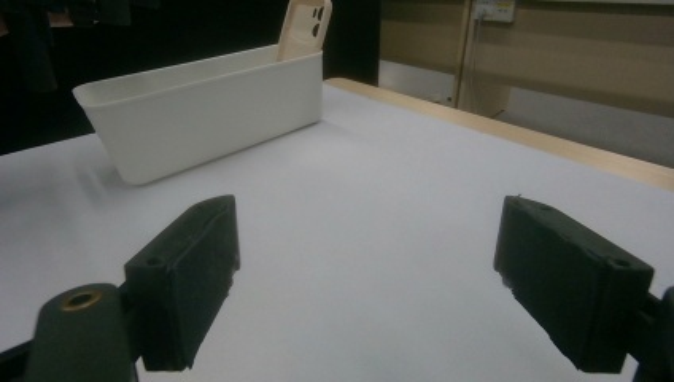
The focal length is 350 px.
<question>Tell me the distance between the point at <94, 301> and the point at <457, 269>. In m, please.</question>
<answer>0.236</answer>
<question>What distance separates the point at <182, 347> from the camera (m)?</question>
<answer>0.068</answer>
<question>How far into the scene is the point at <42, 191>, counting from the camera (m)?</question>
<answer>0.372</answer>
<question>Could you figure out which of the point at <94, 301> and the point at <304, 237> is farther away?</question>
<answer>point at <304, 237></answer>
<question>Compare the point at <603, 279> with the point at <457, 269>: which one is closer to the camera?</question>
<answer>point at <603, 279></answer>
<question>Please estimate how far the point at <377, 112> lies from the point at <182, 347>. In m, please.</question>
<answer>0.481</answer>
